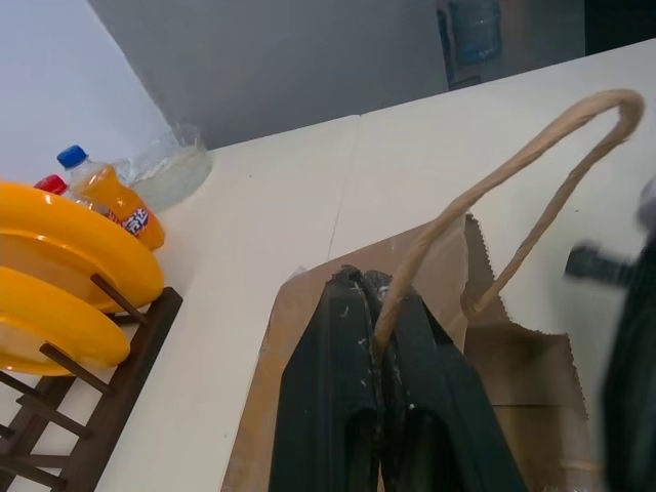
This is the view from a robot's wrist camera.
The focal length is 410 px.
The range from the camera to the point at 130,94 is 76.5 centimeters.
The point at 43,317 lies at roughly 29.4 centimeters from the camera.
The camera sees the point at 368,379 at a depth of 6.1 centimeters.
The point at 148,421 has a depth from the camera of 35.2 centimeters.
